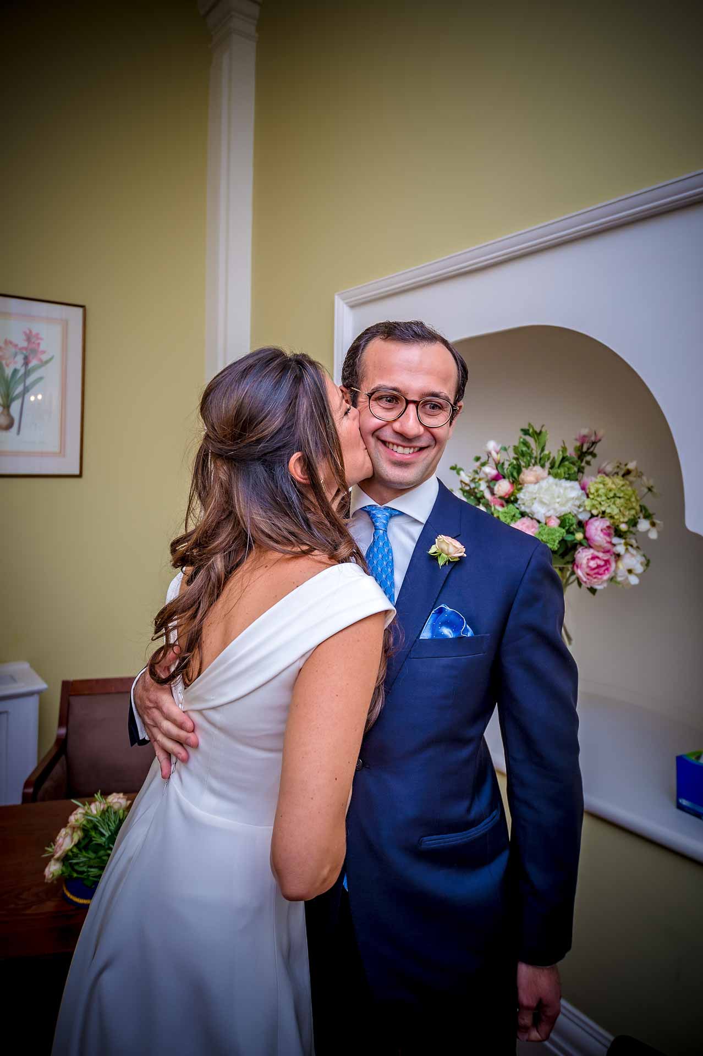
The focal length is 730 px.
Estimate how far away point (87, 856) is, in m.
1.791
